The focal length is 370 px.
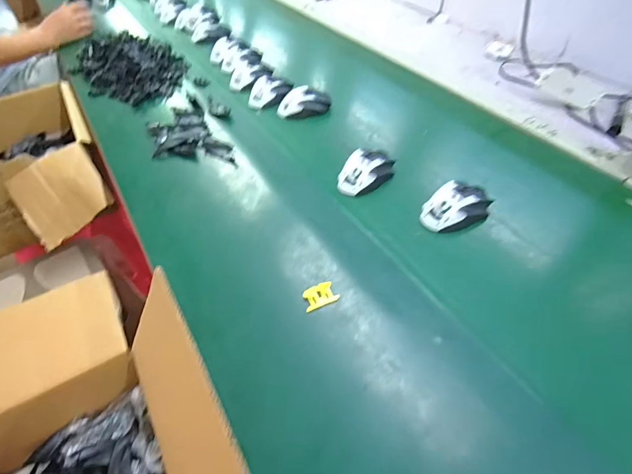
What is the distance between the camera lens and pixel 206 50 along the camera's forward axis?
1.064 metres

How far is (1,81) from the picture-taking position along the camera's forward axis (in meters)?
1.119

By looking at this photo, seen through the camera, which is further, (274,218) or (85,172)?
(85,172)

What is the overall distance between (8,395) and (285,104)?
0.700 metres

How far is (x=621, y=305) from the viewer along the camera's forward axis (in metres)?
0.908

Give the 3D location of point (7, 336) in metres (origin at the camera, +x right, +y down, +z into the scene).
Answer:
(-0.505, 0.163, 0.585)

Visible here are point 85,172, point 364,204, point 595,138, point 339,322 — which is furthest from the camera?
point 85,172

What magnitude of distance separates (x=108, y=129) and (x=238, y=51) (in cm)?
37.9

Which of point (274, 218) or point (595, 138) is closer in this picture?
point (274, 218)

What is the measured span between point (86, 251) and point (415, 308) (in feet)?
2.662

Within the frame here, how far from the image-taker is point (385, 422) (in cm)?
42.3

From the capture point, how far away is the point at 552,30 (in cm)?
88.6

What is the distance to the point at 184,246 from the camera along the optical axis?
57.2 cm

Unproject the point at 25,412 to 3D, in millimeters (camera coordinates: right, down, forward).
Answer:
(-433, 262, 531)

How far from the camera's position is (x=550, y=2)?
868 mm

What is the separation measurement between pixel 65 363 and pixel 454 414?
0.560 m

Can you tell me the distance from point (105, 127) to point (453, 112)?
0.736 meters

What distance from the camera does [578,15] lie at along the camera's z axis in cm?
83.2

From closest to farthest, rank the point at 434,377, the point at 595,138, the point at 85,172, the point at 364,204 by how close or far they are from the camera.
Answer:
the point at 434,377 < the point at 364,204 < the point at 595,138 < the point at 85,172

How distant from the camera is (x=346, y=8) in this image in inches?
47.54

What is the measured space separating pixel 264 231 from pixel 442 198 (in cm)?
28.0

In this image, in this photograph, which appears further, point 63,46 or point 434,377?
point 63,46

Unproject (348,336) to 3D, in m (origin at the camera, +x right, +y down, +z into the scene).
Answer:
(0.040, 0.124, 0.465)
